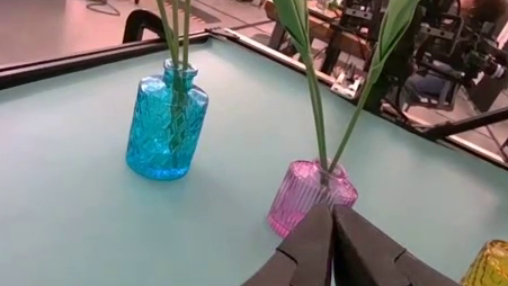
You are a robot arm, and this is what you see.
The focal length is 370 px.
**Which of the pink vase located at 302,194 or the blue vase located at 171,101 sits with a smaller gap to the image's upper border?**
the blue vase

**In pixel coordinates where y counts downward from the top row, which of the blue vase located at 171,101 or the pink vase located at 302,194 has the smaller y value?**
the blue vase

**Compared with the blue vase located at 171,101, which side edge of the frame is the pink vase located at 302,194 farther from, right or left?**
left

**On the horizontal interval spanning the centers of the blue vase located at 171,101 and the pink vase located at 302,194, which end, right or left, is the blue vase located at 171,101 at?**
left

